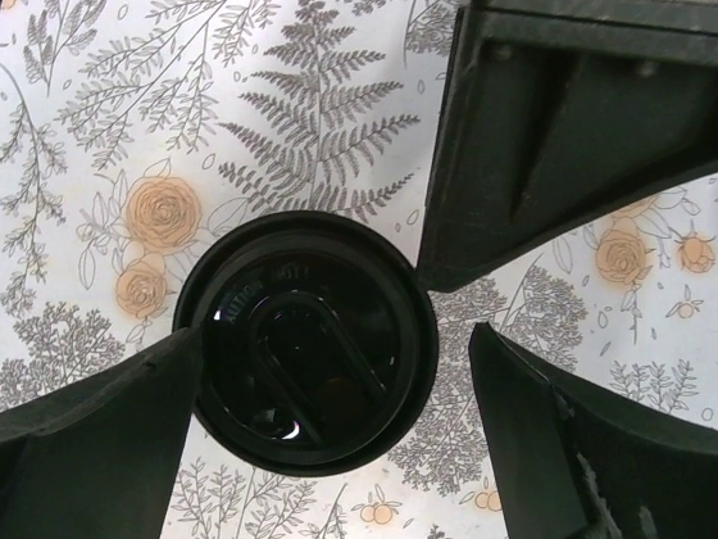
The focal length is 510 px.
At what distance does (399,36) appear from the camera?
26.1cm

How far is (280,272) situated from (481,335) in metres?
0.06

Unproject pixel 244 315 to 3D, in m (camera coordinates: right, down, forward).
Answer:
(-0.036, 0.014, 0.156)

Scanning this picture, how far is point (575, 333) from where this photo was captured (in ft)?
0.87

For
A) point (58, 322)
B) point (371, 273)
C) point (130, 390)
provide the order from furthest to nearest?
point (58, 322)
point (371, 273)
point (130, 390)

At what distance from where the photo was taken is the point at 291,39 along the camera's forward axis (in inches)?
10.20

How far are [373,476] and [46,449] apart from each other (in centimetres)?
21.3

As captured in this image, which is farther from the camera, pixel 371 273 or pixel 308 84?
pixel 308 84

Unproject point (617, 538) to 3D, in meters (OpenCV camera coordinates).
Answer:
(0.037, 0.039, 0.073)

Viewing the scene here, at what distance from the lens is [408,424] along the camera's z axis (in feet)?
0.52

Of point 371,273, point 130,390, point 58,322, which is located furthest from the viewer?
point 58,322

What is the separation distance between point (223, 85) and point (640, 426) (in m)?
0.24

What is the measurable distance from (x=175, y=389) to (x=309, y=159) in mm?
161

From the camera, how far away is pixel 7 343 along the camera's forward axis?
254mm

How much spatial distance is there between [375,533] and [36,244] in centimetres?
23.2

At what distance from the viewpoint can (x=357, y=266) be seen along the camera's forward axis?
156 mm

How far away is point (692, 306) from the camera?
0.873 feet

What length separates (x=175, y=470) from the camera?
0.13 metres

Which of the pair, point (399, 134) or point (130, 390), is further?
point (399, 134)

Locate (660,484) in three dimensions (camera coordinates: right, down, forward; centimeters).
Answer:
(3.8, 2.7, 6.3)

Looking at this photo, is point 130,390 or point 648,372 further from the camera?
point 648,372

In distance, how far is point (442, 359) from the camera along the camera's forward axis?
10.30 inches

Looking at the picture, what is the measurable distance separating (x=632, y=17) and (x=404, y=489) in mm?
232
